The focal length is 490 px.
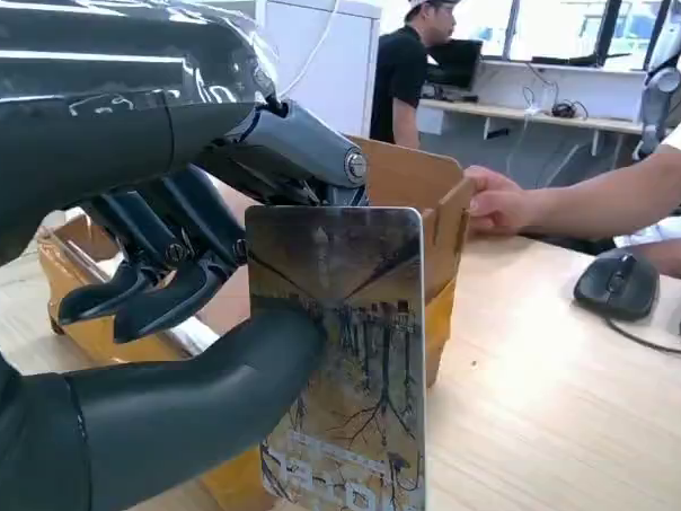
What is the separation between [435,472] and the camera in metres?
0.239

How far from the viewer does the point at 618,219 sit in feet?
2.064

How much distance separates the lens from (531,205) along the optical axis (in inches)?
22.39

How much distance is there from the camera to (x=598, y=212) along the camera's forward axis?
2.019 feet

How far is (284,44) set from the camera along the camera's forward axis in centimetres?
52.0

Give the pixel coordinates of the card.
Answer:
(343, 363)
